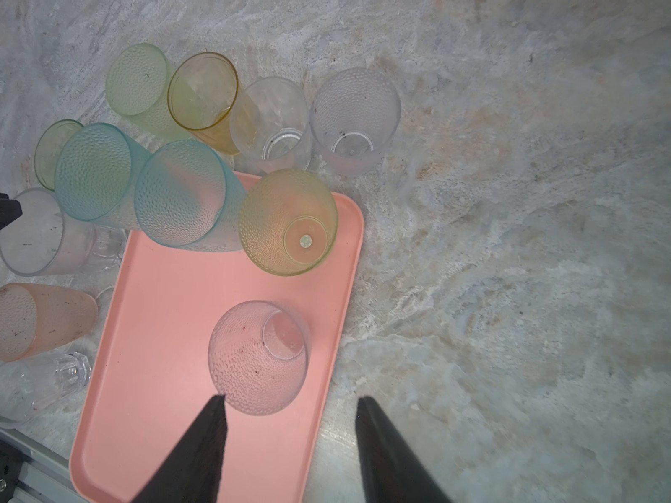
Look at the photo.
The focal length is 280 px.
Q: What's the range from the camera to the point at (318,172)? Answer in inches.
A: Maybe 13 in.
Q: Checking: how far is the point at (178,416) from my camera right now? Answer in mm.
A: 295 mm.
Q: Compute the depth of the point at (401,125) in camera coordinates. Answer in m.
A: I'd say 0.32 m.
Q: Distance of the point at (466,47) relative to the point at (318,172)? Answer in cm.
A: Roughly 19 cm in a straight line.
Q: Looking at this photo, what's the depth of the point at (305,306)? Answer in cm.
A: Its depth is about 30 cm.
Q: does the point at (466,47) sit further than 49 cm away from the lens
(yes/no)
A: No
